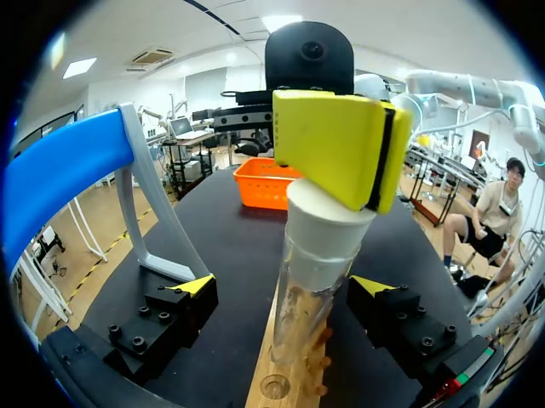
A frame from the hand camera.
What distance separates the spot at 152,138 from the camera?
(A) 177.1 inches
(B) 92.7 inches
(B) 92.7 inches
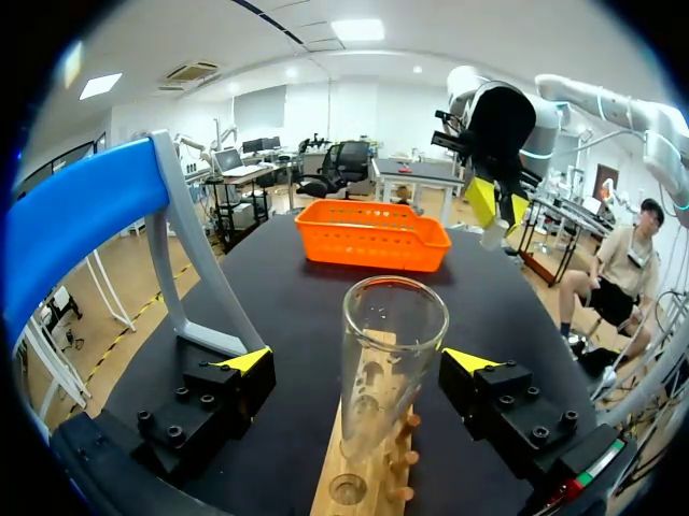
What distance separates the spot at 419,227 from the camera?
(A) 20.3 inches
(B) 51.9 inches
(C) 32.4 inches
(A) 20.3 inches
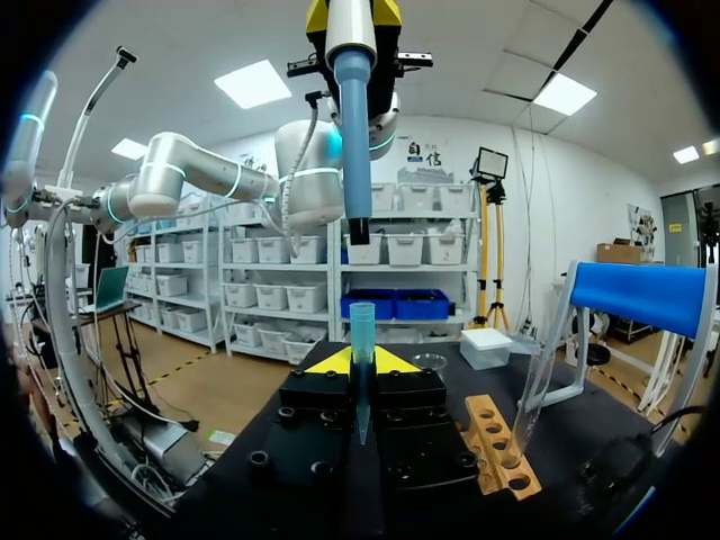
What distance separates the spot at 468,371 from the camera?
(A) 12.7 inches
(B) 19.2 inches
(C) 44.0 inches
(D) 29.0 inches
(B) 19.2 inches
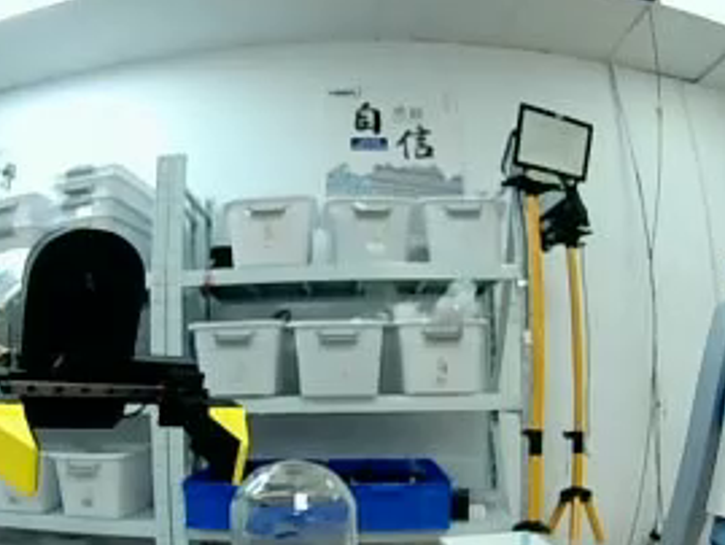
What distance separates the spot at 378,322 from the camera?
(A) 96.7 inches
(B) 67.2 inches
(B) 67.2 inches
